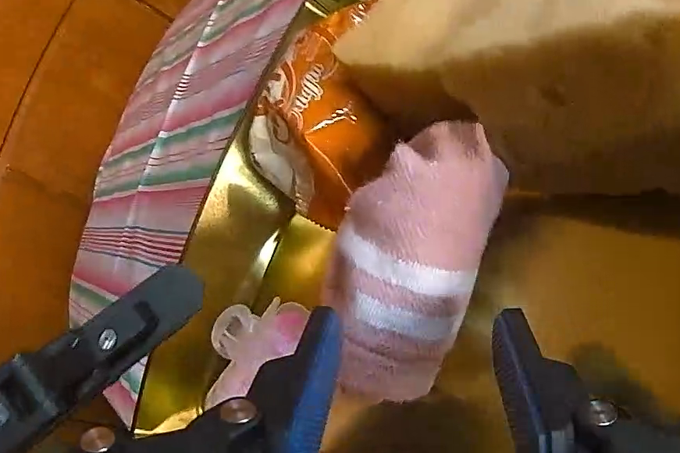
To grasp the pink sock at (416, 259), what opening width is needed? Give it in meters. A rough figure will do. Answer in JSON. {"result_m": 0.05}
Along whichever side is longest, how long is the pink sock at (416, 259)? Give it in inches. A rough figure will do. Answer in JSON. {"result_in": 4}
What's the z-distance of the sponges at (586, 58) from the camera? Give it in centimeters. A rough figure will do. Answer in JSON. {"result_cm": 10}
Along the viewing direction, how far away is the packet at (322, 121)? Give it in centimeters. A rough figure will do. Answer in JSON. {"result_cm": 18}
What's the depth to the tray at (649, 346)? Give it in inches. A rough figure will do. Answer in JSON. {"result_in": 5}
